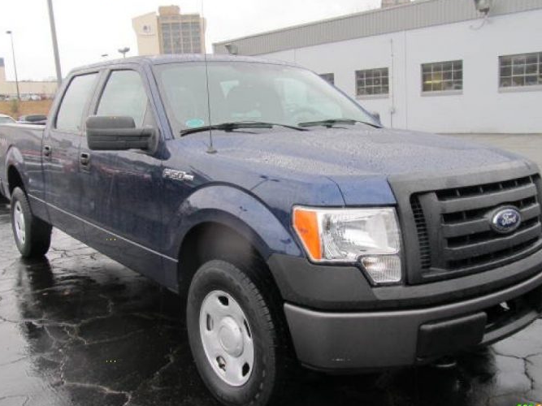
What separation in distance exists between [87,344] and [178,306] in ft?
2.92

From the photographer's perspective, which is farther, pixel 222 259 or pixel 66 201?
pixel 66 201

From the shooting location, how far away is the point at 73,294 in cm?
478

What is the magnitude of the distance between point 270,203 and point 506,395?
1726 millimetres

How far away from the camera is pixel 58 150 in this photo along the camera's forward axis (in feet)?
15.4

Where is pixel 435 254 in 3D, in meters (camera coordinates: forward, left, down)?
(2.32, -0.72, 0.22)

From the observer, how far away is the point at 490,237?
98.8 inches

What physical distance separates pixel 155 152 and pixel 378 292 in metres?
1.72

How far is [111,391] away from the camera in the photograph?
10.0 feet

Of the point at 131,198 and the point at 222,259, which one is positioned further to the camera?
the point at 131,198

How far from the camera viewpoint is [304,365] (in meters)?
2.39

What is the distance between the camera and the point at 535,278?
2673mm

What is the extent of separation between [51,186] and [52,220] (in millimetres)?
334

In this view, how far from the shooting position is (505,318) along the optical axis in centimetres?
261

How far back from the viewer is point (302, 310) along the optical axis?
2300 millimetres

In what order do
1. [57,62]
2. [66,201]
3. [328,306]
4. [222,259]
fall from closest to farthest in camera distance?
1. [328,306]
2. [222,259]
3. [66,201]
4. [57,62]

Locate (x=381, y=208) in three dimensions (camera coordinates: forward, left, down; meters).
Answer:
(2.27, -0.47, 0.02)

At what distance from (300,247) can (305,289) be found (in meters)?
0.18

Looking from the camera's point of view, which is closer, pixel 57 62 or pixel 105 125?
pixel 105 125

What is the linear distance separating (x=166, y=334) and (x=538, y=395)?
2.40m

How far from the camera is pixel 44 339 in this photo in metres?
3.80

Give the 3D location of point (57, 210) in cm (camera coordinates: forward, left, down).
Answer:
(481, 194, 7)

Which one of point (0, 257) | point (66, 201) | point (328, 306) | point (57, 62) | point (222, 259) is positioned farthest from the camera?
point (57, 62)
